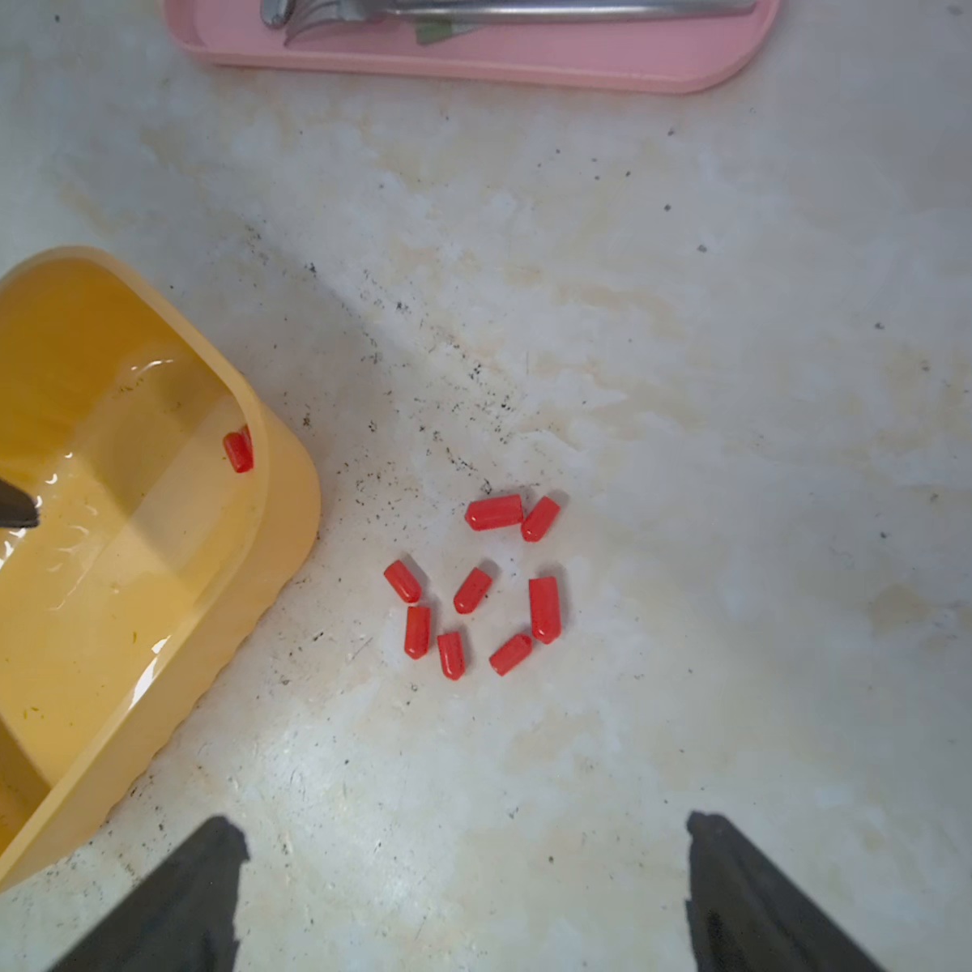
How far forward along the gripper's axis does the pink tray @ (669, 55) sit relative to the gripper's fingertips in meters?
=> roughly 0.230 m
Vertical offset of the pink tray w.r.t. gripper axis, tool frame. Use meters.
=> 0.147 m up
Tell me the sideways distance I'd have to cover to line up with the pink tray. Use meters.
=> 0.084 m right
